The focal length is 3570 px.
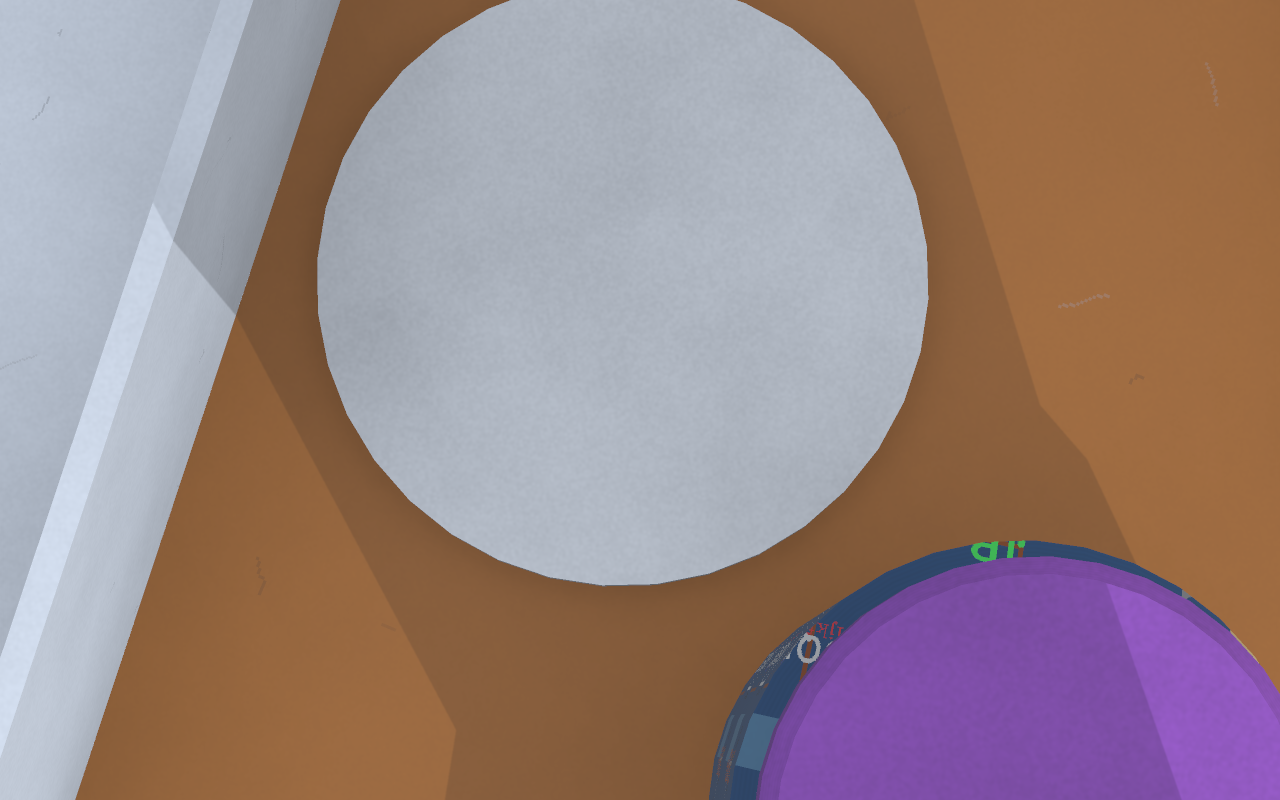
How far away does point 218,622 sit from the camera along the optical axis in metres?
0.538

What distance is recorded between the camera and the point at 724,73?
541mm

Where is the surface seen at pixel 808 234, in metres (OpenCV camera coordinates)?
(0.025, -0.025, 0.539)

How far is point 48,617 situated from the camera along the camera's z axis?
1.523 ft

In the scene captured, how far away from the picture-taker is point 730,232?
1.768 ft

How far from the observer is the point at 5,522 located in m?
0.536

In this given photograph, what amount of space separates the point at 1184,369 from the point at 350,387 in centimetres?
12.6

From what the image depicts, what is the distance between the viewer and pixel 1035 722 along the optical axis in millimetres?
387

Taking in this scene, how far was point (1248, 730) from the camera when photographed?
387 mm

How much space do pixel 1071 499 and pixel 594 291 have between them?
78 mm

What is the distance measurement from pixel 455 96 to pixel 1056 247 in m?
0.094

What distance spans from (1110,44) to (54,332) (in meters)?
0.166

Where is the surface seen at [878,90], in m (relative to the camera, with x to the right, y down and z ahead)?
(0.036, -0.047, 0.545)

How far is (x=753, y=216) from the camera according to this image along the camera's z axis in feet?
1.769

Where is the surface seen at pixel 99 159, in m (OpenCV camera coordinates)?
(-0.082, -0.036, 0.541)

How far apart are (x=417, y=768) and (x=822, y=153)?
11.1 cm

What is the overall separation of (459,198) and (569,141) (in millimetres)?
19

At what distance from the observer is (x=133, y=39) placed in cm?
54.3
